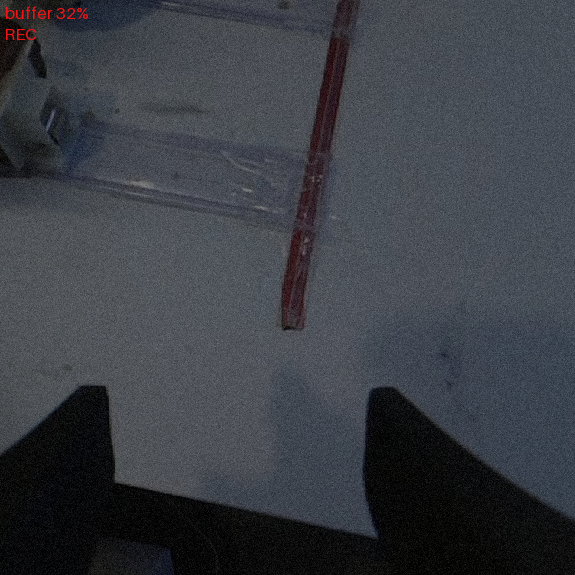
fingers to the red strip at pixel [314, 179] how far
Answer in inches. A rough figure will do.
about 7 in
